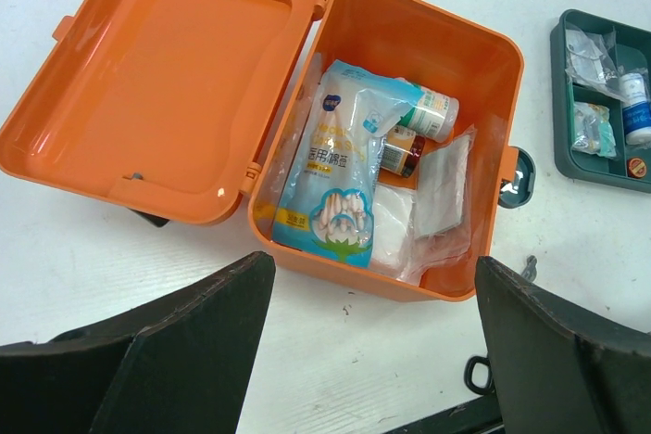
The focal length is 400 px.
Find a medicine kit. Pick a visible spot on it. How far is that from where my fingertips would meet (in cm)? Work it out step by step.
Where the fingertips would meet: at (371, 262), depth ≈ 14.9 cm
Medicine kit: at (146, 127), depth ≈ 27.7 cm
Forward = object depth - fingertip depth = 27.7 - 14.9 = 12.8 cm
Right of the fingertips ≈ -16.1 cm
Down from the fingertips ≈ -7.9 cm
Distance = sqrt(forward^2 + right^2 + down^2) = sqrt(12.8^2 + (-16.1)^2 + (-7.9)^2) = 22.0 cm
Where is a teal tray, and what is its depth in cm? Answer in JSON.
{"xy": [640, 51], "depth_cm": 52.6}
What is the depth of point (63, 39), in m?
0.263
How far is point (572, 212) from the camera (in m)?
0.441
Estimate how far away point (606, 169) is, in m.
0.465
